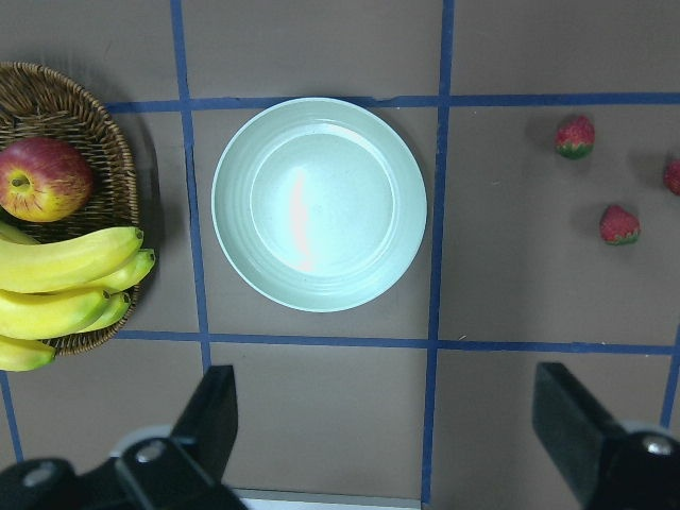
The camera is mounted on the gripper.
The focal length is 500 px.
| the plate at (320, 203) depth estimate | 47 centimetres. |
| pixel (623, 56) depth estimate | 42 centimetres. |
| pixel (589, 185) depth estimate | 45 centimetres. |
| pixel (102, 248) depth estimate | 42 centimetres. |
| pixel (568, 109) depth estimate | 44 centimetres. |
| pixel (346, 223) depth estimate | 47 centimetres. |
